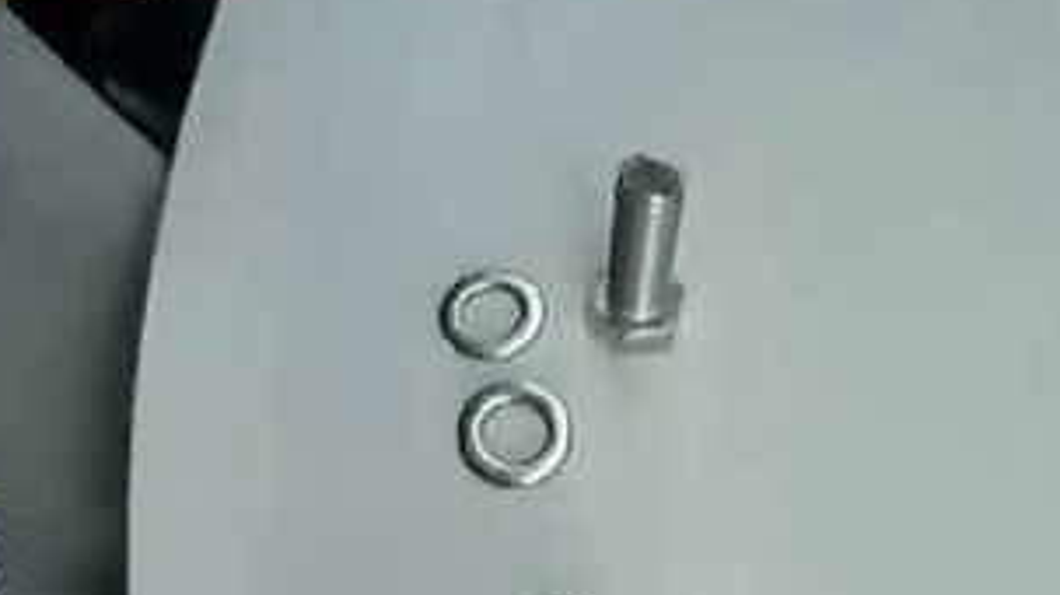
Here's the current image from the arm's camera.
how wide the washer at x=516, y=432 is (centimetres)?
~3.5 centimetres
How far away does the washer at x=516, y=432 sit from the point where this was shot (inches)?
~9.2 inches
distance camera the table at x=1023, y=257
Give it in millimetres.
~284 millimetres
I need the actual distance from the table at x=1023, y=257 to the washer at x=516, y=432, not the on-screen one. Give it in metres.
~0.228 metres
